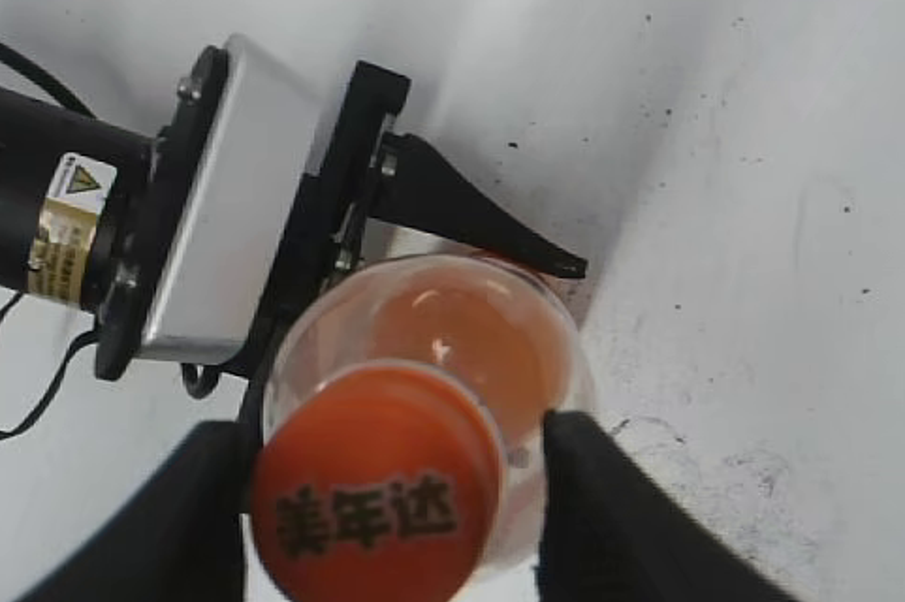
the orange cap at pixel (379, 482) relative offset (hand frame)	2 mm left, then 7 mm up, then 8 mm back
EE-frame delta to the bottle at pixel (416, 380)	3 mm right, then 15 mm up, then 2 mm forward
